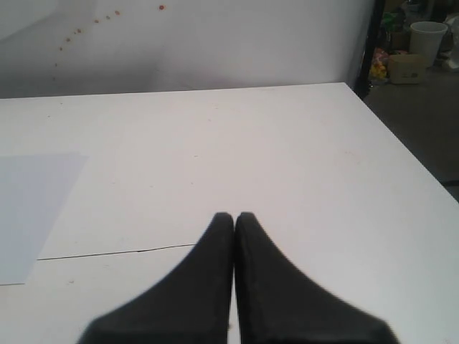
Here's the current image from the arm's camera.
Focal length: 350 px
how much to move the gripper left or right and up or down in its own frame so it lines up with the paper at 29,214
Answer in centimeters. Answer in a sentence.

Aligning the claw with the paper at 29,214 in the gripper's own frame takes 22.0 centimeters left and 12.3 centimeters down.

